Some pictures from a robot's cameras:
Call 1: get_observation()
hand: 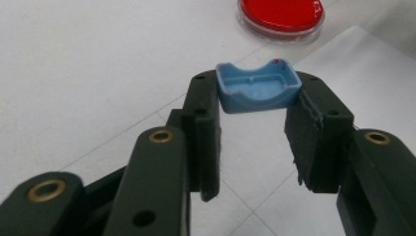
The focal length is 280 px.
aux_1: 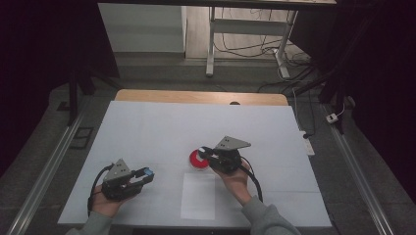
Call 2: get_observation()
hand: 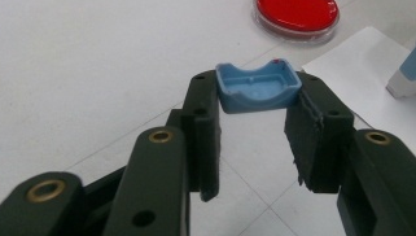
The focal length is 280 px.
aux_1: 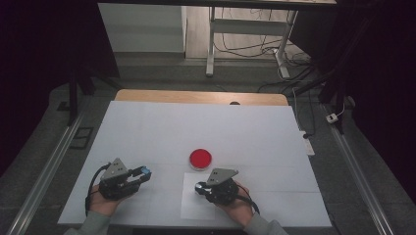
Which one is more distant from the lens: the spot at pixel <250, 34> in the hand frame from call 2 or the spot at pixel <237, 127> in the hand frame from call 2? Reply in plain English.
The spot at pixel <250, 34> in the hand frame from call 2 is further away.
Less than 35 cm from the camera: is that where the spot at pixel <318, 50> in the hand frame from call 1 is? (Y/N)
Y
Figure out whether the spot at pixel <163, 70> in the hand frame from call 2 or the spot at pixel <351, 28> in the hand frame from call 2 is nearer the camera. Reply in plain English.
the spot at pixel <163, 70> in the hand frame from call 2
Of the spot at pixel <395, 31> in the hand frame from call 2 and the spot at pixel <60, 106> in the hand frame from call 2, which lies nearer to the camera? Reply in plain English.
It's the spot at pixel <60, 106> in the hand frame from call 2.
